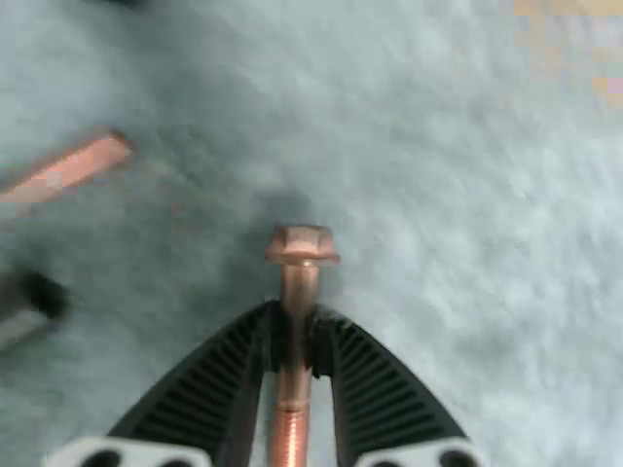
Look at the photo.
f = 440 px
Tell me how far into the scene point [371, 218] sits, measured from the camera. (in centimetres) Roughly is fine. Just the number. 14
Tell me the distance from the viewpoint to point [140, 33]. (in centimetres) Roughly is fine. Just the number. 15
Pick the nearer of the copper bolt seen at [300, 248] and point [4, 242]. copper bolt seen at [300, 248]
